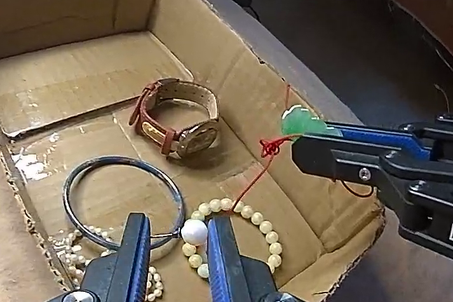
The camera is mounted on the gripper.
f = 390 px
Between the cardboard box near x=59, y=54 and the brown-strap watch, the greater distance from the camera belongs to the cardboard box.
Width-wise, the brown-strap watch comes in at 0.059 m.
